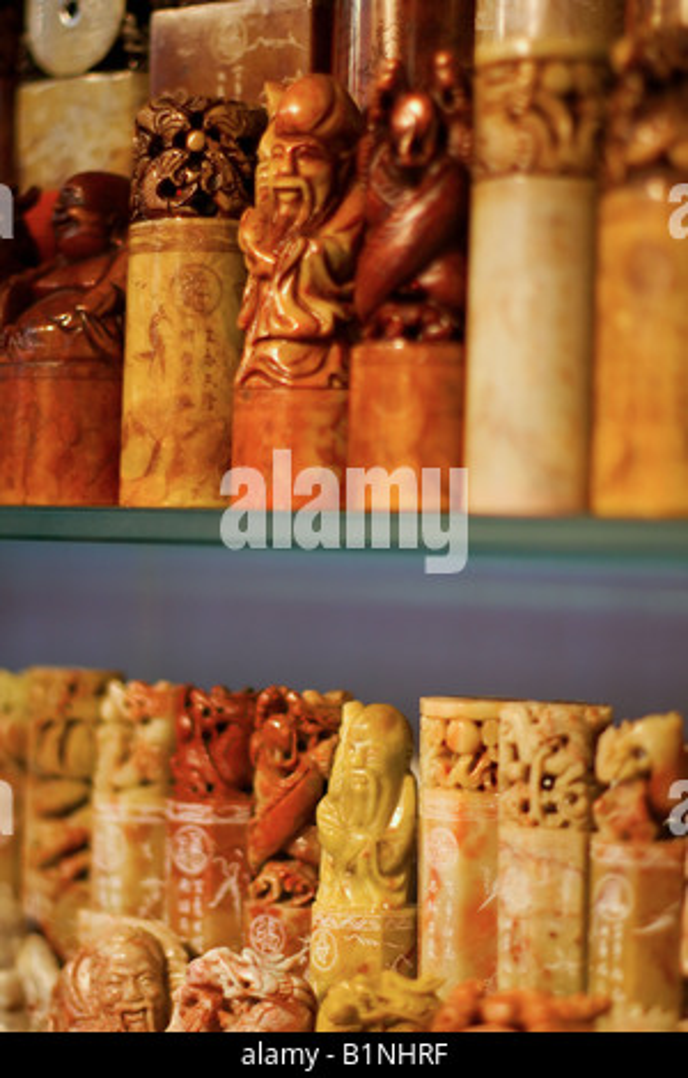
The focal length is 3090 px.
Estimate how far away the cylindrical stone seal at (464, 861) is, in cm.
77.5
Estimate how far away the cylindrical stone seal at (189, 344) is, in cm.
81.6
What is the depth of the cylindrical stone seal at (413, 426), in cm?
75.6
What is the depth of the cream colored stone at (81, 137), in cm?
91.3
